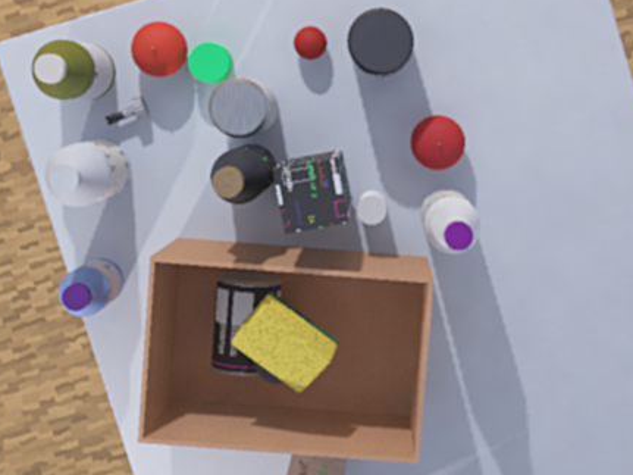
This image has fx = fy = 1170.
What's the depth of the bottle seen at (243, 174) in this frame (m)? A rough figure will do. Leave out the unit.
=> 1.2
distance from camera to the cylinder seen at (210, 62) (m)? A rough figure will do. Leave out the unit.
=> 1.4
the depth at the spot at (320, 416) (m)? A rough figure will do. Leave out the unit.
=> 1.4
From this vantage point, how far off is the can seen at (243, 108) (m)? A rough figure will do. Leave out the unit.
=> 1.3
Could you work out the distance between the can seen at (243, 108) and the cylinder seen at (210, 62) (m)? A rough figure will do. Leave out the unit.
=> 0.1
